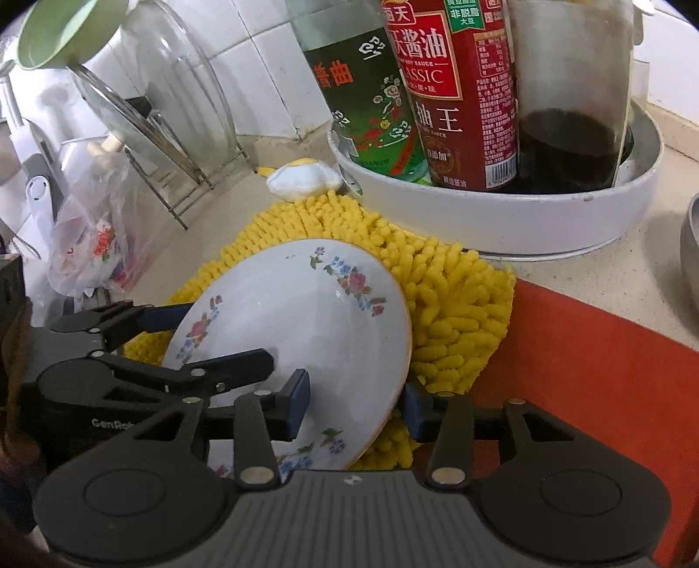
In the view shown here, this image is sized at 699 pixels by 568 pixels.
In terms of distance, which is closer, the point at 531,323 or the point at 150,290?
the point at 531,323

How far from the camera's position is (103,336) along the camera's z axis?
164mm

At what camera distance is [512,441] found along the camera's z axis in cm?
6.7

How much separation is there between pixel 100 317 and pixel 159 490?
0.20 meters

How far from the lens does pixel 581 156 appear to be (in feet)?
0.41

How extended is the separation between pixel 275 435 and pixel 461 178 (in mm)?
169

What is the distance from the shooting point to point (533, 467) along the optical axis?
0.177 feet

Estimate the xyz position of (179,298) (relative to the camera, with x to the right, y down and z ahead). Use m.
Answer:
(-0.153, -0.002, 0.262)

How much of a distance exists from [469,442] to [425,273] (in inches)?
4.85

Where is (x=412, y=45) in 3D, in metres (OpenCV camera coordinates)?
(0.029, -0.124, 0.120)

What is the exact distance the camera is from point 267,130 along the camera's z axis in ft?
1.12

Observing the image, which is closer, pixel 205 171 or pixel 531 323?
pixel 531 323

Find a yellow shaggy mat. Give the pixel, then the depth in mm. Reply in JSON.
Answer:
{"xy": [441, 306], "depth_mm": 171}

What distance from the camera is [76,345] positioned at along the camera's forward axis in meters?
0.14

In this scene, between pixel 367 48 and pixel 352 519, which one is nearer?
pixel 352 519

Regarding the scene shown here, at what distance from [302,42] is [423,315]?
19.3cm

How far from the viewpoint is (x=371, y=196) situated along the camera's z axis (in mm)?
213

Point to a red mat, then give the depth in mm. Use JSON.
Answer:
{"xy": [590, 372], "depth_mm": 135}

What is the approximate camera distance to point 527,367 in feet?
0.50
